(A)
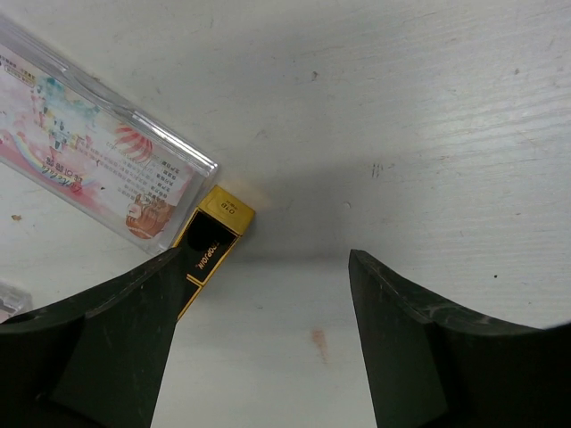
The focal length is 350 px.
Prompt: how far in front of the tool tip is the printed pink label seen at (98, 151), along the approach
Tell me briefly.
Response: Estimated 0.035 m.

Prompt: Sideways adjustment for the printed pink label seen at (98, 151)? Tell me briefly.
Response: Approximately 0.073 m left.

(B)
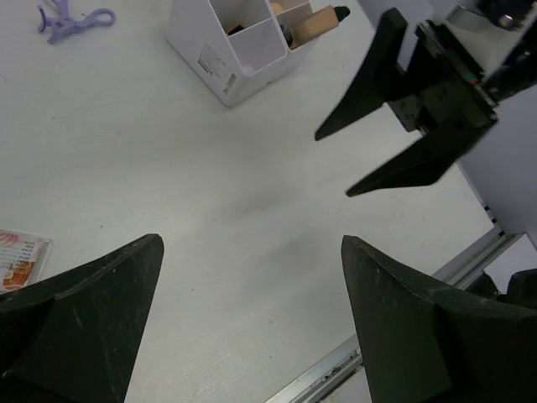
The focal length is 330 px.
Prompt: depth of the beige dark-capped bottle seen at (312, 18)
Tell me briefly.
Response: It's 0.476 m away.

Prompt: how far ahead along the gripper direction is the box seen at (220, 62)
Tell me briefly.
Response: Something like 0.333 m.

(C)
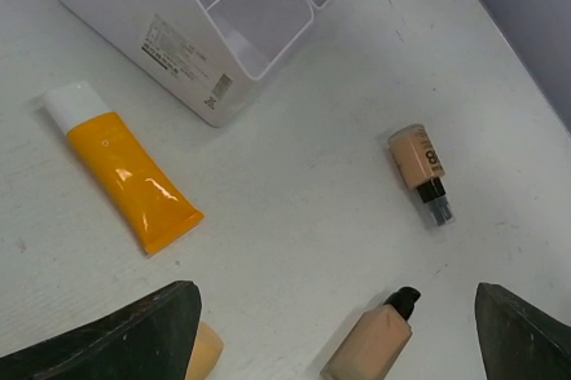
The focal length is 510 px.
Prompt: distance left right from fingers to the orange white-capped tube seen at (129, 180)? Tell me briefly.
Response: For the orange white-capped tube seen at (129, 180): 0.137 m left.

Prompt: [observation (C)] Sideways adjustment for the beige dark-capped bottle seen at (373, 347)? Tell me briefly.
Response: Around 0.019 m right.

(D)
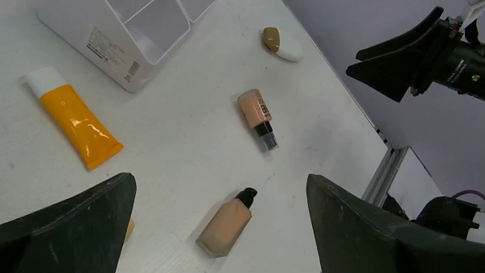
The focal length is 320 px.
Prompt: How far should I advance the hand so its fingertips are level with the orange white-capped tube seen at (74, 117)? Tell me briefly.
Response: 0.149 m from the fingertips.

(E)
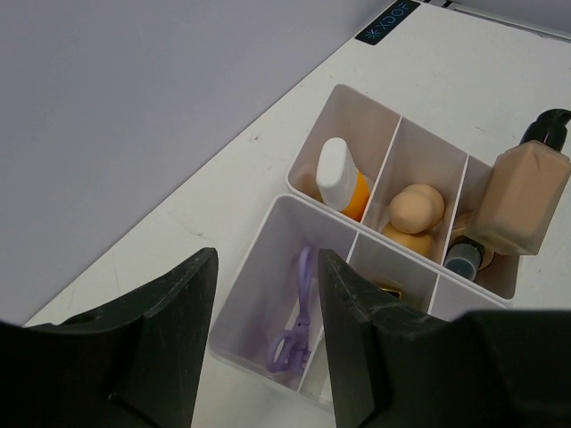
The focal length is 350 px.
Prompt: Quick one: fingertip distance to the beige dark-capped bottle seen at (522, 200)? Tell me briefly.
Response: The gap is 0.172 m.

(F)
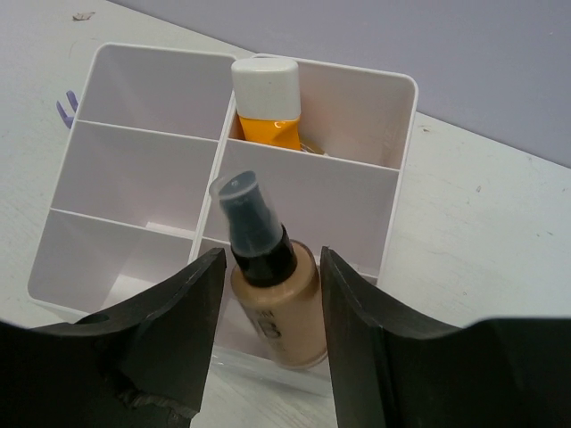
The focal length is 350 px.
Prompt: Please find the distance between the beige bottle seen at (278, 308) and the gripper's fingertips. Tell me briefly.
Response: It's 0.024 m.

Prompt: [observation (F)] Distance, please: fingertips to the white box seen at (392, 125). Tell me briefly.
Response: About 0.115 m.

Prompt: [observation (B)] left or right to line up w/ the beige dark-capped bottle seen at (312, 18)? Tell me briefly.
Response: From what I can see, right.

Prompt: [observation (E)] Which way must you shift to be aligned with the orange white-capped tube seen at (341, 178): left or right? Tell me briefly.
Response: It's right for the orange white-capped tube seen at (341, 178).

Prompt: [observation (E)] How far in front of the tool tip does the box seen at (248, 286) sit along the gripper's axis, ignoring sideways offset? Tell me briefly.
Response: About 0.011 m along the axis.

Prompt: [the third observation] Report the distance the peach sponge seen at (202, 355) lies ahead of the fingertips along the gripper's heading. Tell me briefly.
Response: Looks like 0.051 m.

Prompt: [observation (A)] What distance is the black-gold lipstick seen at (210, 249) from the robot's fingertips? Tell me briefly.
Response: Around 0.025 m to the black-gold lipstick seen at (210, 249).

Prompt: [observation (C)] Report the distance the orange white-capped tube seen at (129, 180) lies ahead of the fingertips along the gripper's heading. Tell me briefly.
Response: 0.148 m from the fingertips.

